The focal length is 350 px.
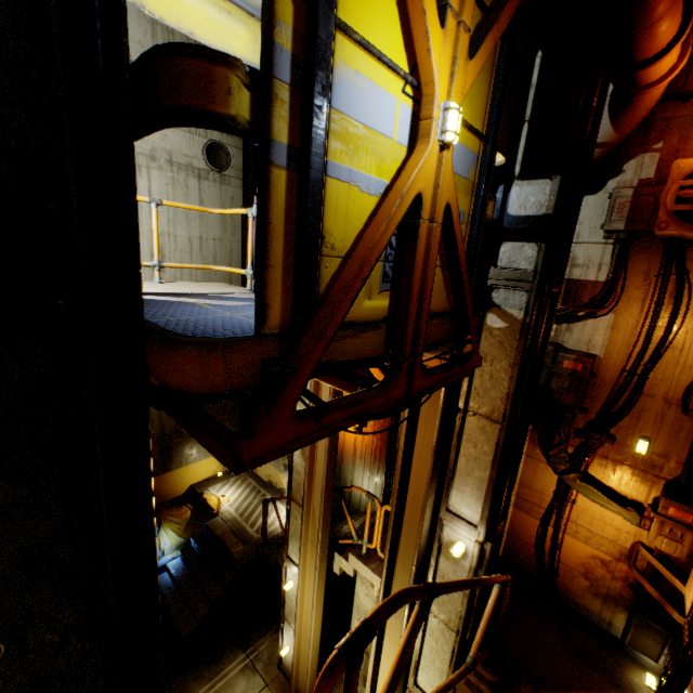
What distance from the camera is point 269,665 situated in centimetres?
789

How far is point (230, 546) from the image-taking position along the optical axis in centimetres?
950

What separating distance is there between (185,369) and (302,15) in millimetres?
1484

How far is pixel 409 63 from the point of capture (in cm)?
185

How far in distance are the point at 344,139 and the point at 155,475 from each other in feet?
39.6

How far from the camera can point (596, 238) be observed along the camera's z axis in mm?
5109

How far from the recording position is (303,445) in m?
1.78

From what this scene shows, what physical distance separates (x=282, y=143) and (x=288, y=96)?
18 centimetres

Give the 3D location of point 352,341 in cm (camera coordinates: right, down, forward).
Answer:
(4, -3, 204)

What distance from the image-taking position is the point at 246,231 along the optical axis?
11.1 m

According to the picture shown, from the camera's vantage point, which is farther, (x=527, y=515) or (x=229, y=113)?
(x=527, y=515)

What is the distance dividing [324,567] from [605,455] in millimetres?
5034

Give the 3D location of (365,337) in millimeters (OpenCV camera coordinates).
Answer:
(116, -56, 2119)

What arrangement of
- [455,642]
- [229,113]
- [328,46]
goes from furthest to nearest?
[455,642] > [328,46] > [229,113]

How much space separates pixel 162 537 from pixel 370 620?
35.7ft

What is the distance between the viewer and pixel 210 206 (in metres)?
10.2

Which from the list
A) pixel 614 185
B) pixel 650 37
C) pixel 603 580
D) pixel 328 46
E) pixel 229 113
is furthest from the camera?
pixel 603 580

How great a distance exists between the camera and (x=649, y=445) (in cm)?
497

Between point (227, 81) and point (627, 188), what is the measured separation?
556 cm

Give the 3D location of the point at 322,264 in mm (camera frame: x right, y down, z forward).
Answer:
(-122, -408, 1729)

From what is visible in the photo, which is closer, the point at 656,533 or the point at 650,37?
the point at 650,37

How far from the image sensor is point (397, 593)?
6.29 feet

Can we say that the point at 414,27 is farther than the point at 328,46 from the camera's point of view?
Yes
